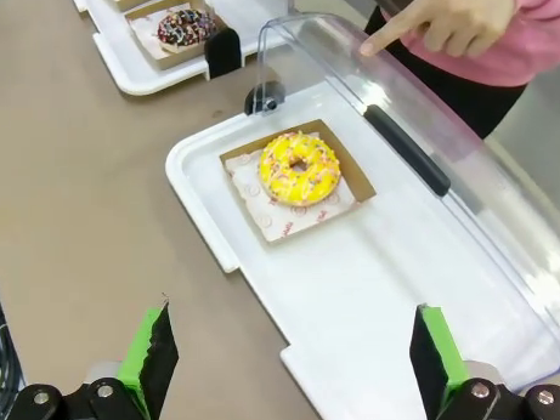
In reality, the yellow donut is 9.4 cm wide.
Between the yellow donut located at 298,164 and the brown cardboard box located at 357,182, the distance is 7.5 cm.
The white paper liner located at 276,219 sits 50.4 cm from the camera.
